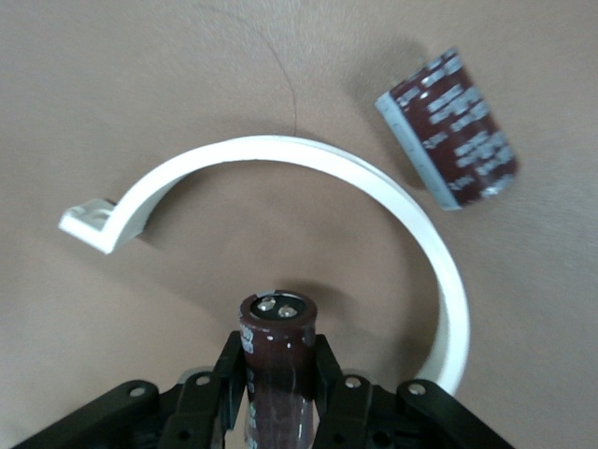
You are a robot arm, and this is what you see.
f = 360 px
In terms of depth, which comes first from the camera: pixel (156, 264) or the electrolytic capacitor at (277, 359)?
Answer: the electrolytic capacitor at (277, 359)
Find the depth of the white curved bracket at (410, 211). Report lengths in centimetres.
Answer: approximately 12.7 centimetres
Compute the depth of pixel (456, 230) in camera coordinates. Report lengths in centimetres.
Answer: approximately 15.0 centimetres
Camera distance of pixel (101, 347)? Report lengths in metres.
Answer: approximately 0.206 metres
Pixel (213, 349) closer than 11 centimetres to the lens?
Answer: no
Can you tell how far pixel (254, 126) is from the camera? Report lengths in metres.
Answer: approximately 0.150 metres
